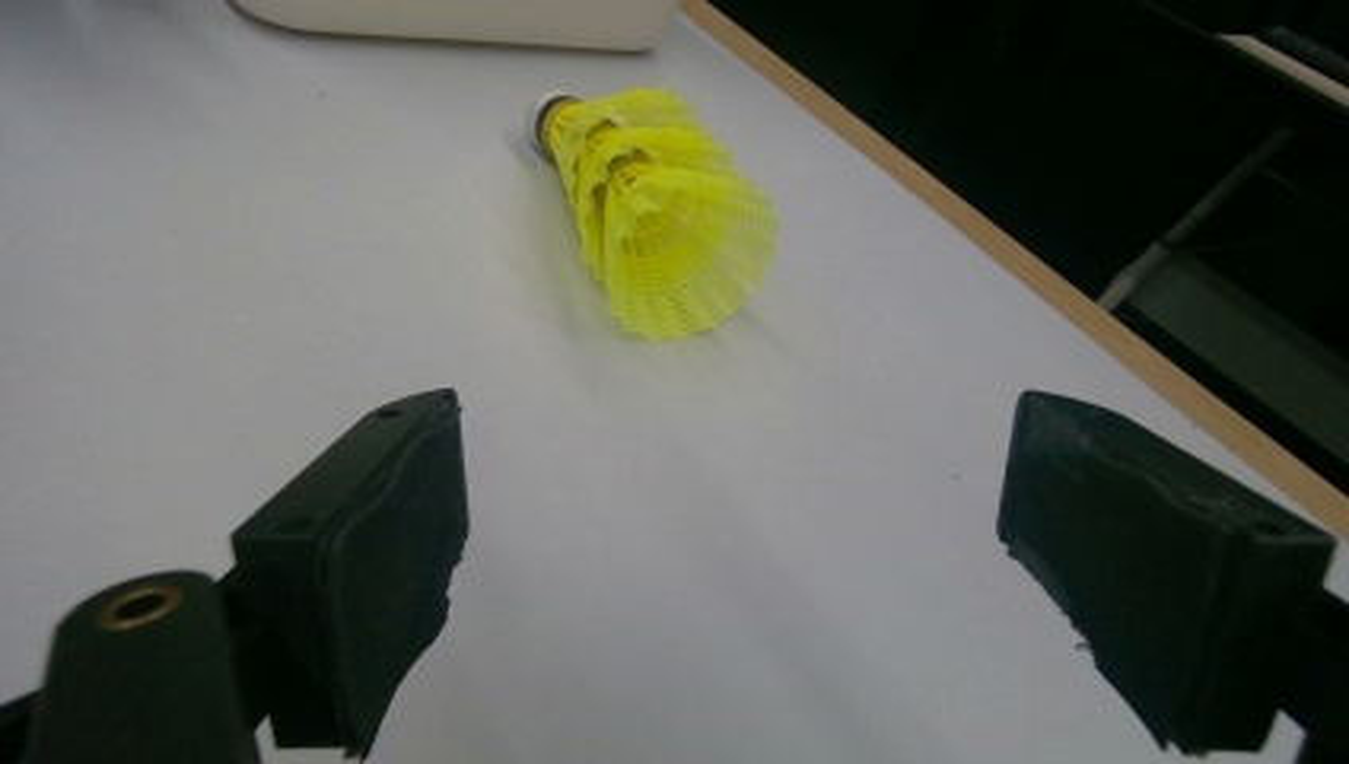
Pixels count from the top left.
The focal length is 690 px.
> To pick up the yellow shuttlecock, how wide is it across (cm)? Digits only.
6.0
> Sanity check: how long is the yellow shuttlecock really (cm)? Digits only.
9.6
